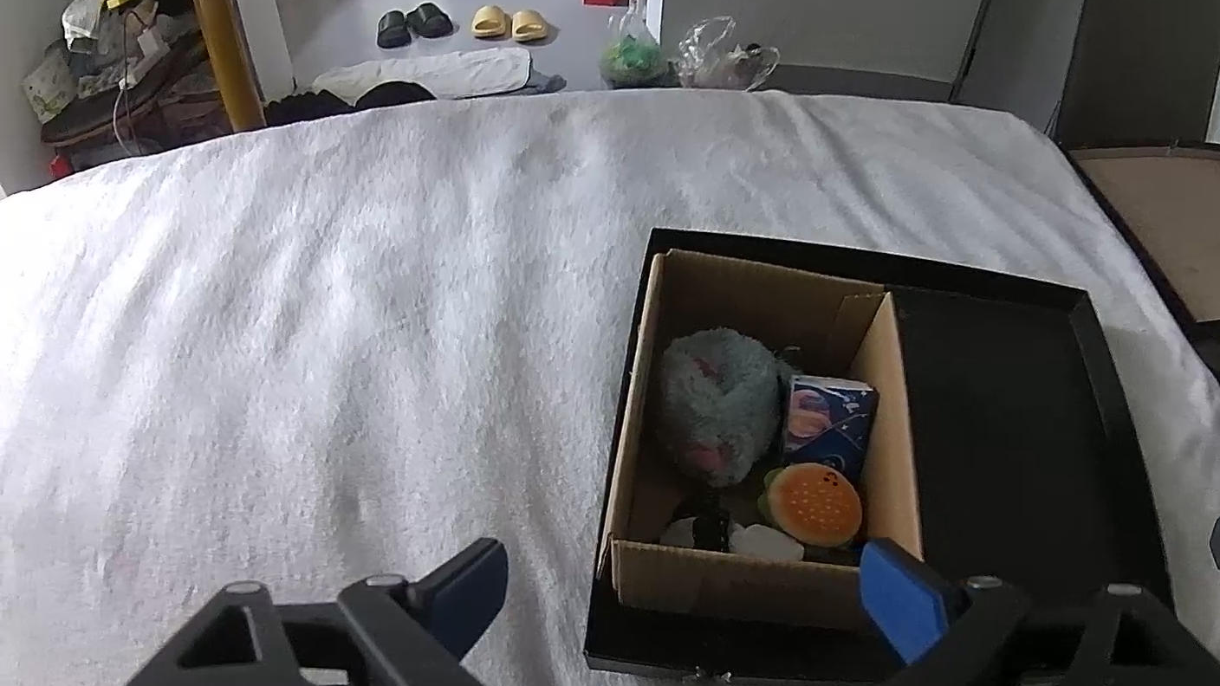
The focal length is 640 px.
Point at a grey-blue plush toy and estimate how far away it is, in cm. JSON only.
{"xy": [719, 381], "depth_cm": 36.0}
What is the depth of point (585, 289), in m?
0.49
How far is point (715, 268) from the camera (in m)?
0.38
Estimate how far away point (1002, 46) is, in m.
1.38
